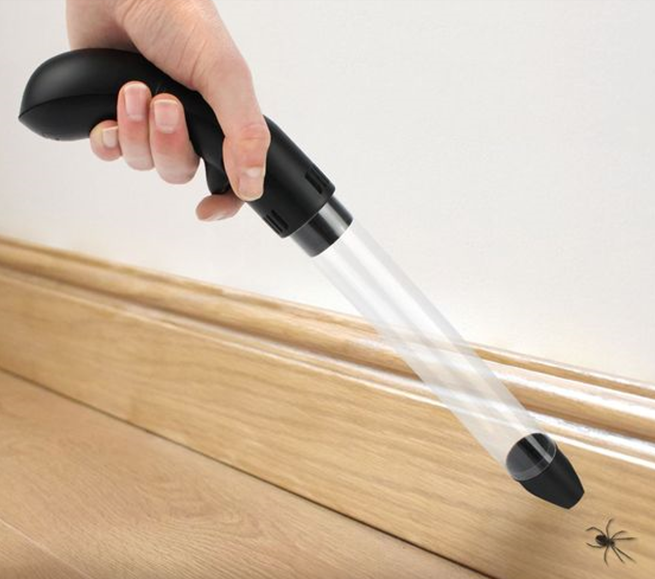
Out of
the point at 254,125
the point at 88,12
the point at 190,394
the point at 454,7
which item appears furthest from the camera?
the point at 190,394

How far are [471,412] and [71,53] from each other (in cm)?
23

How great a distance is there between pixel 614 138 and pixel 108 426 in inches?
16.9

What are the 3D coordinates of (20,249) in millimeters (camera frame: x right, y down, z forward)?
(-274, -36, 785)

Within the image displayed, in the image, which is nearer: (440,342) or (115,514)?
(440,342)

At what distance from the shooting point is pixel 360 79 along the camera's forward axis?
21.4 inches

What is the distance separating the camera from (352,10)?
538 mm

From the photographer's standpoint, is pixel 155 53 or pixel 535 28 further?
pixel 535 28

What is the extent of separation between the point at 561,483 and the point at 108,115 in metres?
0.25

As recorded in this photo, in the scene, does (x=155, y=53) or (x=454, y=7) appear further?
(x=454, y=7)

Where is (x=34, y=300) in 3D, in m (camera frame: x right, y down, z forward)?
(-0.25, 0.01, 0.76)

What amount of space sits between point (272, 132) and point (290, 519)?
0.27 meters

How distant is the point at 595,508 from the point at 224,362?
267 millimetres

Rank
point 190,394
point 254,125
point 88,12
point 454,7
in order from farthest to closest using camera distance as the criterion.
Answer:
point 190,394 → point 454,7 → point 88,12 → point 254,125

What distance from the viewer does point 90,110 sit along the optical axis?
0.36 m

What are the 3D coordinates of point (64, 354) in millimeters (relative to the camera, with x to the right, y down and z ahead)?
(-220, 55, 736)

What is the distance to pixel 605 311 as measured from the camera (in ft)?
1.53

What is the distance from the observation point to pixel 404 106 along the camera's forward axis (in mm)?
524

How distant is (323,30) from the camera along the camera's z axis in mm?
556

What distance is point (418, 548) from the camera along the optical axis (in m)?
0.51

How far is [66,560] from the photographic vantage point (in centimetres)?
47

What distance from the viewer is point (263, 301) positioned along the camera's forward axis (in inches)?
23.3

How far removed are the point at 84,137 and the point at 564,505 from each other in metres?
0.26
